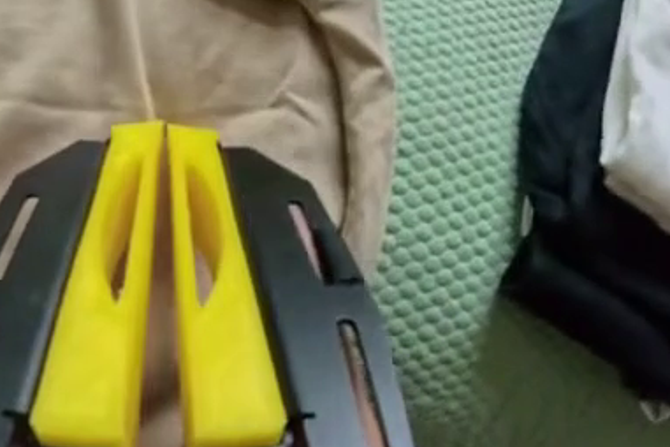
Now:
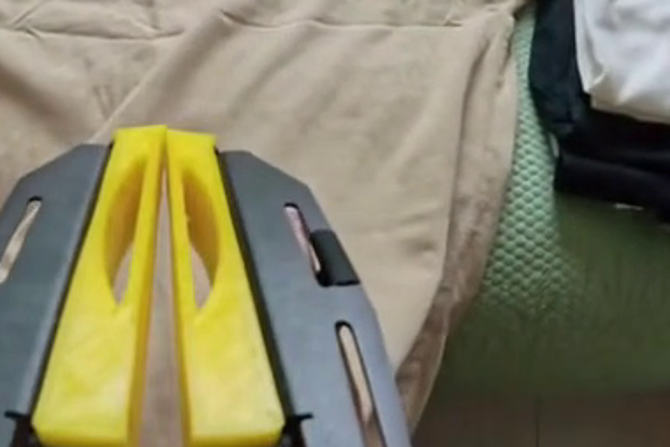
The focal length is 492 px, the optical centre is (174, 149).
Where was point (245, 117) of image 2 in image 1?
[39, 45]
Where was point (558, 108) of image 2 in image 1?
[554, 164]
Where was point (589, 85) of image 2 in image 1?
[612, 149]
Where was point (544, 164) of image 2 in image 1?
[498, 240]
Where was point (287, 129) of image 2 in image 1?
[97, 80]
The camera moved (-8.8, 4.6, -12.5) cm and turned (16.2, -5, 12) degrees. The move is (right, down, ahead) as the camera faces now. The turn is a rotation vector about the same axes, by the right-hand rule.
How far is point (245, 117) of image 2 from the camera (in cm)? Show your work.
In image 1: (39, 45)
Lens distortion: small
Corrected for the turn = (39, 45) rotated by (-16.2, 5, -12) degrees = (82, 210)
Shift in x = 82 - 245 = -163 px
Pixels from centre = 82 - 174 = -92 px
Depth = (focal length * move right - pixels from centre * move ahead) / shift = (492 * (-8.8) - (-92) * (-12.5)) / (-163) = (-4329.6 - 1150) / (-163) = -5479.6 / (-163) = 33.6 cm
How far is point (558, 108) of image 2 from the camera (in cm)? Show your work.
In image 1: (554, 164)
Lens distortion: too large to triangulate
Estimated depth ~ 28.1 cm
